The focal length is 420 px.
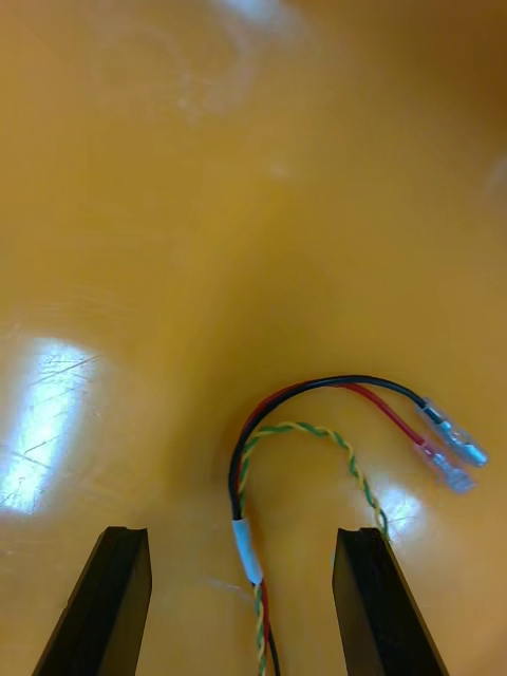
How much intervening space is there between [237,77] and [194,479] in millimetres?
101

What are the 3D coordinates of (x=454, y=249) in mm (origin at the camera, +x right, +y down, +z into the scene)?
(50, -21, 99)

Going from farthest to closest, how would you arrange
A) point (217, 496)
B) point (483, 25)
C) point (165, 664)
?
point (165, 664), point (217, 496), point (483, 25)

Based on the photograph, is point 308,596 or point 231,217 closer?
point 231,217

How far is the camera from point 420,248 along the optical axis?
99 mm

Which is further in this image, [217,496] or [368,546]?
[217,496]

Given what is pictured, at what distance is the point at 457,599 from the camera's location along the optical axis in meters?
0.133

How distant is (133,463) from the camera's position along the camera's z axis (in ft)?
0.383

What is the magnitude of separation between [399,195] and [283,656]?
150 millimetres

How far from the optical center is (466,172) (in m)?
0.093

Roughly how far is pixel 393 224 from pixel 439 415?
5.3 cm

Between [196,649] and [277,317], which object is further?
[196,649]

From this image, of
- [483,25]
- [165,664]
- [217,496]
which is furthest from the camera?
[165,664]

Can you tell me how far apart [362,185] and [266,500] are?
0.289 ft

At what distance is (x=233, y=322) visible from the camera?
10.4 cm

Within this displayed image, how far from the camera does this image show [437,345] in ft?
0.348

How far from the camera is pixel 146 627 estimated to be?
0.448 ft

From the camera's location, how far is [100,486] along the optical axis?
0.119m

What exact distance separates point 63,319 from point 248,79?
0.070 m

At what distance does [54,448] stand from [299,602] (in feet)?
0.298

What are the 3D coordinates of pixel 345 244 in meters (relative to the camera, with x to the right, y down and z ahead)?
(0.024, -0.022, 0.098)

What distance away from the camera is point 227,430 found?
11.4 centimetres

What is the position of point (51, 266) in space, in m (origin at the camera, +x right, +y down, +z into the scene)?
(-0.047, -0.017, 0.100)
